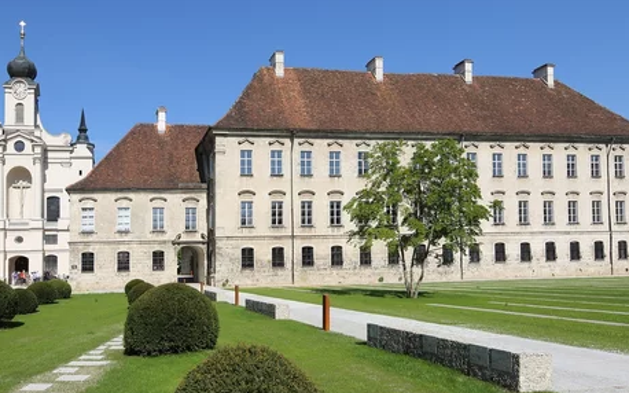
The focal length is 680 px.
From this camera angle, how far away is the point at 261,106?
4649 centimetres

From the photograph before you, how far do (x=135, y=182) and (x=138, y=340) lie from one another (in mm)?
35848

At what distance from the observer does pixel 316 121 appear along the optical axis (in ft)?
152

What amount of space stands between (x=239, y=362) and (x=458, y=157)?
26.2m

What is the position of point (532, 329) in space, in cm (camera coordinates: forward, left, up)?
(1564, -505, -308)

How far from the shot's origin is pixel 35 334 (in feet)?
62.4

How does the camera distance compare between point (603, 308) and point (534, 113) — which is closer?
point (603, 308)

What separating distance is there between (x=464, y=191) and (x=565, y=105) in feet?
87.1

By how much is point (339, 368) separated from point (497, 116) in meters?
42.3

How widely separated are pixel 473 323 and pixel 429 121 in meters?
32.4

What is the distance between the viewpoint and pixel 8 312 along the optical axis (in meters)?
21.6

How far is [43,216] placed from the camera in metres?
65.4

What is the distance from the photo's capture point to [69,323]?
2205 cm

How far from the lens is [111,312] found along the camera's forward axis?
25.7m

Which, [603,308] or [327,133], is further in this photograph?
[327,133]

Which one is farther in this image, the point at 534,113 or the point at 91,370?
the point at 534,113

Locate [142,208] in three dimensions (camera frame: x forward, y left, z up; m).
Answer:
(47.01, 12.01, -0.82)

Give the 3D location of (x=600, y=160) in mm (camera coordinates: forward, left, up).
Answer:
(50995, -21551, 2734)

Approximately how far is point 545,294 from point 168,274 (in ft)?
88.1

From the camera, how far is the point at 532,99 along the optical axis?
173 ft

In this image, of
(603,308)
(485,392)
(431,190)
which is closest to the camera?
(485,392)

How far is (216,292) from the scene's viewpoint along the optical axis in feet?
108

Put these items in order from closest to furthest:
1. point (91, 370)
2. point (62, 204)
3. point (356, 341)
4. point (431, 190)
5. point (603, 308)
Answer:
point (91, 370) → point (356, 341) → point (603, 308) → point (431, 190) → point (62, 204)
